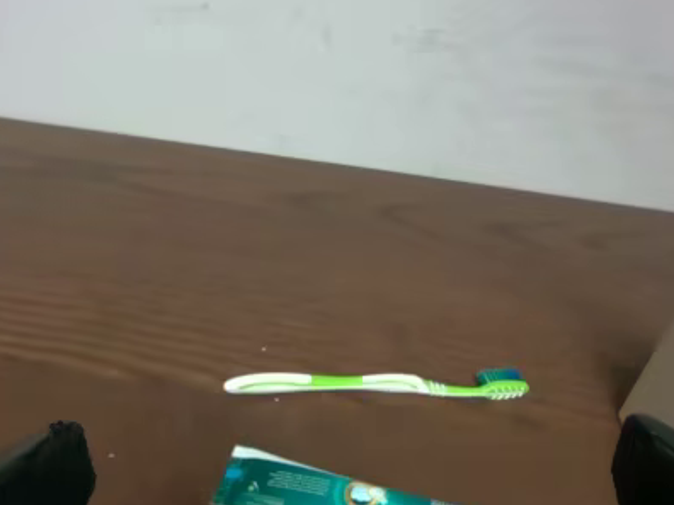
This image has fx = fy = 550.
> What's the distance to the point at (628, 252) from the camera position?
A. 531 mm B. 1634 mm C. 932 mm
A
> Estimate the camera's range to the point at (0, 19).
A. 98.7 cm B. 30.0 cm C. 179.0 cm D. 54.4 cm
D
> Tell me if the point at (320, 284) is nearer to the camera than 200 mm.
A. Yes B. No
B
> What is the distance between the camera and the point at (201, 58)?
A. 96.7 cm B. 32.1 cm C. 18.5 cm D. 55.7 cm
D
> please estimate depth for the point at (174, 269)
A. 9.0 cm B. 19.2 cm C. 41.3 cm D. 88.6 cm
C
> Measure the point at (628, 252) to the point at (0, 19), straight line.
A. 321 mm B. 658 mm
B
